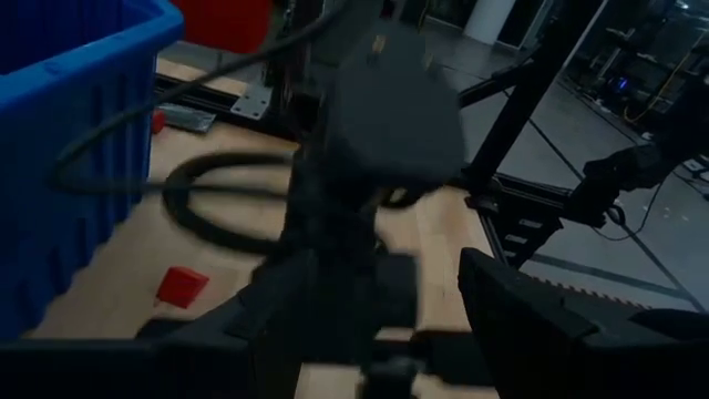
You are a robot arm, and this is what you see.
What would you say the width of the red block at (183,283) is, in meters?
0.034 m
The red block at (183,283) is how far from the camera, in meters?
0.327 m
